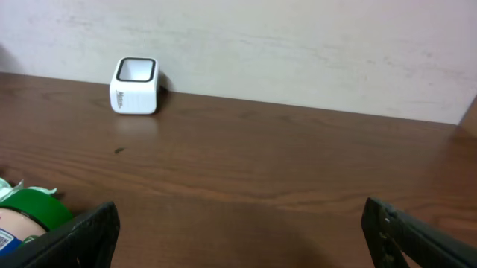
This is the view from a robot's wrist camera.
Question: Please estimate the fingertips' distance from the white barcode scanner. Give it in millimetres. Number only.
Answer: 440

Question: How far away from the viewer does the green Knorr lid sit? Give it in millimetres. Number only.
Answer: 213

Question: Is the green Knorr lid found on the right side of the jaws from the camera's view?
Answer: no

